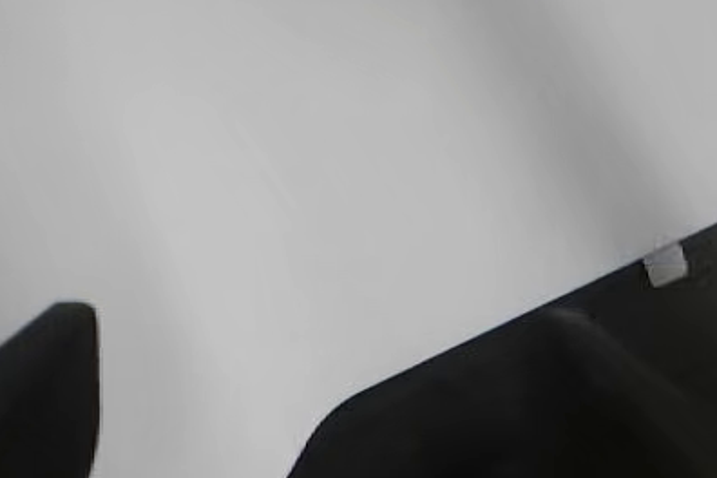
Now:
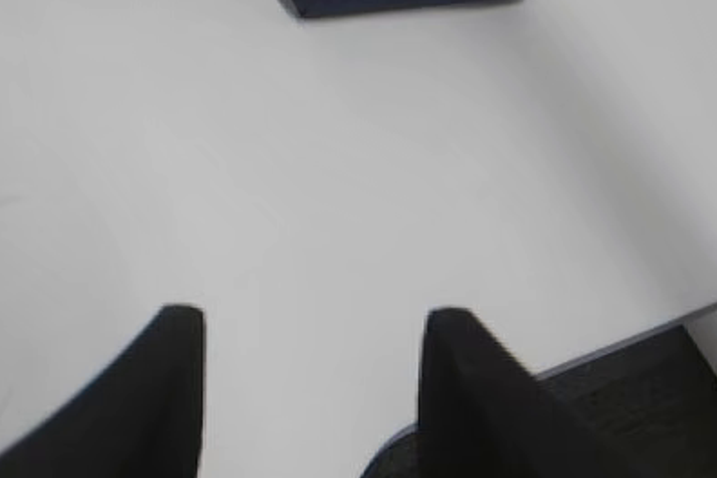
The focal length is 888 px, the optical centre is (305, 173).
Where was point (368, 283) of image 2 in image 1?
[306, 241]
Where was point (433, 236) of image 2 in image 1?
[375, 185]
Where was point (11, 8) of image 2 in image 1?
out of view
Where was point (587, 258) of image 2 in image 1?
[534, 205]
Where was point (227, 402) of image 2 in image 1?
[158, 380]
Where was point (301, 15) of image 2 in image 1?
out of view
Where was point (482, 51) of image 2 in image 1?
out of view
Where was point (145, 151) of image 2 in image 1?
[55, 91]
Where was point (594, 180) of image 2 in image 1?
[544, 116]
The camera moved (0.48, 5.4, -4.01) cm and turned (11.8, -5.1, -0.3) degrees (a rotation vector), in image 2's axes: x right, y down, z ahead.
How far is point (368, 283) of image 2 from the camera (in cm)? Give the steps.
Match in image 1: (306, 241)
Lens distortion: small
Corrected for the turn = (306, 241) rotated by (-11.8, 5.1, 0.3) degrees = (386, 432)
Disparity in y = 432 - 283 = 149 px
Pixels from centre = 432 - 173 = 259 px
Depth = (focal length * move down - pixels from centre * move ahead) / disparity = (888 * 5.4 - 259 * (-4.01)) / 149 = (4795.2 - (-1038.59)) / 149 = 5833.79 / 149 = 39.2 cm
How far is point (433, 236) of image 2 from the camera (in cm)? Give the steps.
Match in image 1: (375, 185)
Lens distortion: small
Corrected for the turn = (375, 185) rotated by (-11.8, 5.1, 0.3) degrees = (458, 373)
Disparity in y = 373 - 236 = 137 px
Pixels from centre = 373 - 173 = 200 px
Depth = (focal length * move down - pixels from centre * move ahead) / disparity = (888 * 5.4 - 200 * (-4.01)) / 137 = (4795.2 - (-802)) / 137 = 5597.2 / 137 = 40.9 cm
